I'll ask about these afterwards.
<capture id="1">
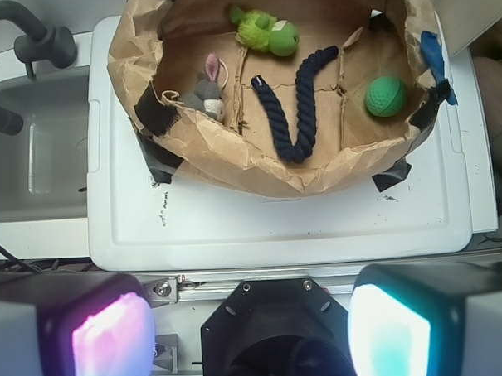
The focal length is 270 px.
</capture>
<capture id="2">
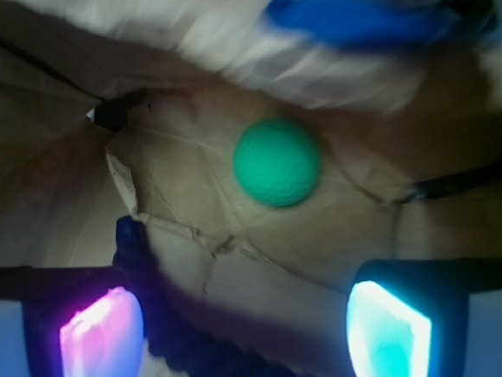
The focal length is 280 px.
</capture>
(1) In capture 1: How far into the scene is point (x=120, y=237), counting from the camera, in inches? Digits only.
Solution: 10.8
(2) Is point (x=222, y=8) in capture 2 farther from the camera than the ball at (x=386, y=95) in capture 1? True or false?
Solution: False
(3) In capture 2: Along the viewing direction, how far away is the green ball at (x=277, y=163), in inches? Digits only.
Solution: 4.7
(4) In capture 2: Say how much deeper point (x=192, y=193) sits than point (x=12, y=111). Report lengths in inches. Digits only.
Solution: 2.6
